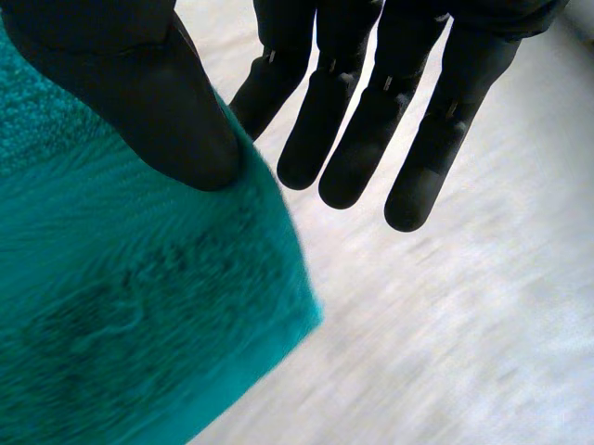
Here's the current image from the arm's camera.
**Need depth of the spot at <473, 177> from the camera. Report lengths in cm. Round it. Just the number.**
57

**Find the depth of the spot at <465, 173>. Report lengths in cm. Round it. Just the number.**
57

